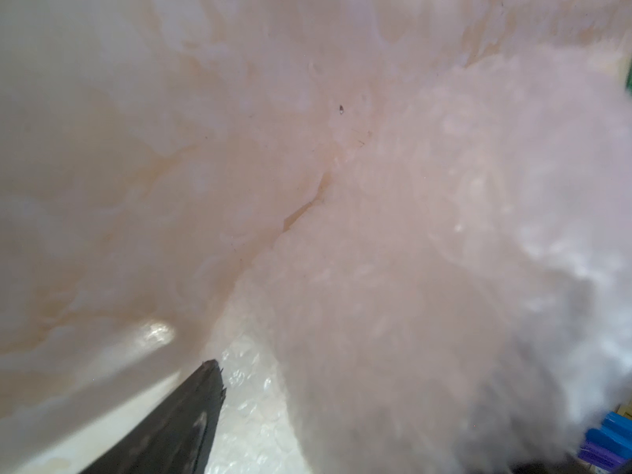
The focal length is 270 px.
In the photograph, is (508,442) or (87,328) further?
(87,328)

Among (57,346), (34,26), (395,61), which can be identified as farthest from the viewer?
(395,61)

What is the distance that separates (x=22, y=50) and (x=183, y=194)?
43 millimetres

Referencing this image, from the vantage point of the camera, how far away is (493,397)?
0.074 m

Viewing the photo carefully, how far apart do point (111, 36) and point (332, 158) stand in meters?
0.073

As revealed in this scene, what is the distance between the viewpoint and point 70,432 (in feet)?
0.293

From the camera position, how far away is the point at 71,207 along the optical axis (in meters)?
0.073

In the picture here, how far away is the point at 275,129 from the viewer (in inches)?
3.70

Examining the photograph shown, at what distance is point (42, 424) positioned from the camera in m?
0.085

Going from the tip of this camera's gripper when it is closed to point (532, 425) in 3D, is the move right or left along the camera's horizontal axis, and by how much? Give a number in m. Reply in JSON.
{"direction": "right", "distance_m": 0.049}

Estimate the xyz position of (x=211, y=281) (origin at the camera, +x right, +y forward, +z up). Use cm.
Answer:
(-3.8, 9.9, -1.5)

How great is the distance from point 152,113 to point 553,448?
0.418 feet

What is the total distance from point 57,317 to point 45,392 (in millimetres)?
23

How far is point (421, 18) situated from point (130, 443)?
168 mm

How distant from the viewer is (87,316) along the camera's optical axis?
0.083 meters

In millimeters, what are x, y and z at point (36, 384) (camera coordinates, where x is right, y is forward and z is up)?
(-79, 81, -39)

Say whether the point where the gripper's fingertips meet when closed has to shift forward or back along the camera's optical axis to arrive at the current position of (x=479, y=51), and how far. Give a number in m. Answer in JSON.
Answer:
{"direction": "forward", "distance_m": 0.040}

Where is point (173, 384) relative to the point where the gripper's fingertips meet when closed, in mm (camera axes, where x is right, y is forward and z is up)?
(-58, 6, -4)

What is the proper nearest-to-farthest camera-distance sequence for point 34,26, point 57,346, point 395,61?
point 34,26 → point 57,346 → point 395,61

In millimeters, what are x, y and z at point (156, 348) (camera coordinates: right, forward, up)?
(-55, 95, -36)

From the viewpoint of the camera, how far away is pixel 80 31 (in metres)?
0.064

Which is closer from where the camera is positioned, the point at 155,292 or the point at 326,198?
the point at 155,292

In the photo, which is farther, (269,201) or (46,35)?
(269,201)

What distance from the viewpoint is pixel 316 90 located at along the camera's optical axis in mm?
97

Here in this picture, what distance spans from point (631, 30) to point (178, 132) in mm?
437

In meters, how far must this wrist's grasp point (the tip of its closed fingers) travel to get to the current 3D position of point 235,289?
0.047

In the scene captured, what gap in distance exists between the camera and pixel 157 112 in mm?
76
